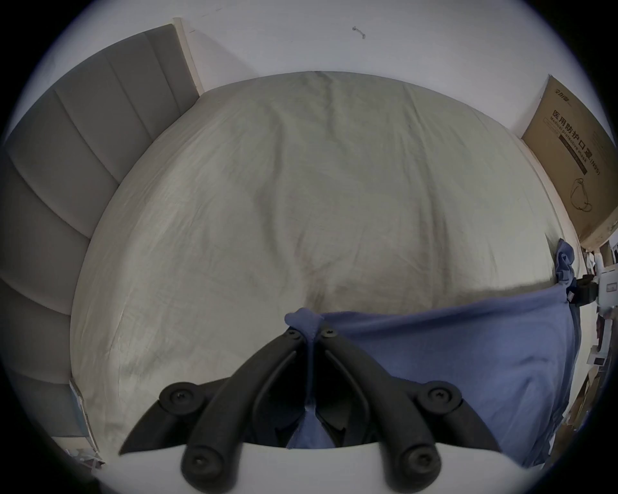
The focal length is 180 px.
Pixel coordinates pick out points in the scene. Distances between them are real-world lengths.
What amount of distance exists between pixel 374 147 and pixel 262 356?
0.818ft

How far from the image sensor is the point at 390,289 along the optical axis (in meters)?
0.133

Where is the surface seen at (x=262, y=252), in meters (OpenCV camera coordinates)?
(-0.039, 0.004, 0.152)

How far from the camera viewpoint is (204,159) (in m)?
0.221

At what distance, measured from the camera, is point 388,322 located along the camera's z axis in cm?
12.4

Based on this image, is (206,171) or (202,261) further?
(206,171)

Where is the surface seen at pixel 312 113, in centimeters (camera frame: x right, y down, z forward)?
(0.6, -22.6, 25.5)

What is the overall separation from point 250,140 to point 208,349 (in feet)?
0.865

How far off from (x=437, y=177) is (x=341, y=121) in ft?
0.540

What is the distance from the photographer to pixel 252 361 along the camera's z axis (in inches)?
2.65

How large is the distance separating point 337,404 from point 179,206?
9.59 inches

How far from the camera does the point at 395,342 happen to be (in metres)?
0.121

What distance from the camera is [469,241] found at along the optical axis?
0.146 m

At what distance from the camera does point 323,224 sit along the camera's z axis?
0.526ft

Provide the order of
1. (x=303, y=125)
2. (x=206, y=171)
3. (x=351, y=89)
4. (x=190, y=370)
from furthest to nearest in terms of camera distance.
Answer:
(x=351, y=89) > (x=303, y=125) > (x=206, y=171) > (x=190, y=370)

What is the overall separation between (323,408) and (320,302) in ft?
0.245

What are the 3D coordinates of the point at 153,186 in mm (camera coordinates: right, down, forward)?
(-252, -100, 214)

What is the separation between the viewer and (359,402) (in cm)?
4.7

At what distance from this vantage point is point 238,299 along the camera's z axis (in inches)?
5.36

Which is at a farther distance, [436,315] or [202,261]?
[202,261]

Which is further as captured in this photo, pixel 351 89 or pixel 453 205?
pixel 351 89

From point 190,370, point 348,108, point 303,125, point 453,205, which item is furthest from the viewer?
point 348,108

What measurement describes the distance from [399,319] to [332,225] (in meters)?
0.096
